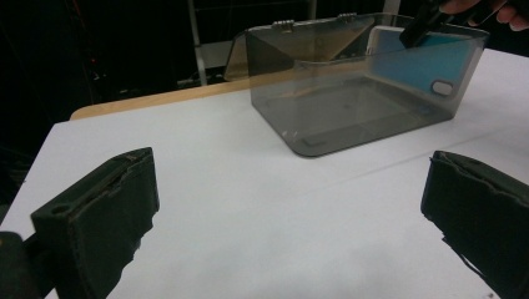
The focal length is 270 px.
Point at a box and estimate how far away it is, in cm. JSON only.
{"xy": [347, 90], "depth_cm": 24.4}
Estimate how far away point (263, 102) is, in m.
0.33
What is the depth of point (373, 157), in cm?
27.4
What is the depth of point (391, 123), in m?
0.29
